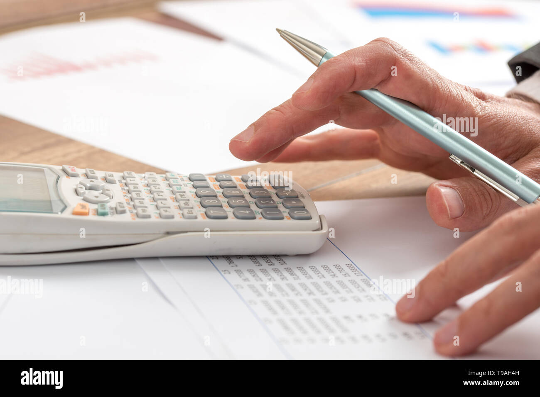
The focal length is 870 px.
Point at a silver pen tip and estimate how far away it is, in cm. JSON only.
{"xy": [304, 46], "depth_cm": 32.3}
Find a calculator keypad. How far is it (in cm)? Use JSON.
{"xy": [192, 198], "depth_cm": 29.8}
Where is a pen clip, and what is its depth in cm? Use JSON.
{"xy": [489, 181], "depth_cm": 29.9}
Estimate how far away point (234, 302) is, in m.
0.27
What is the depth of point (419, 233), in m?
0.32
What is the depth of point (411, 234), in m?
0.32
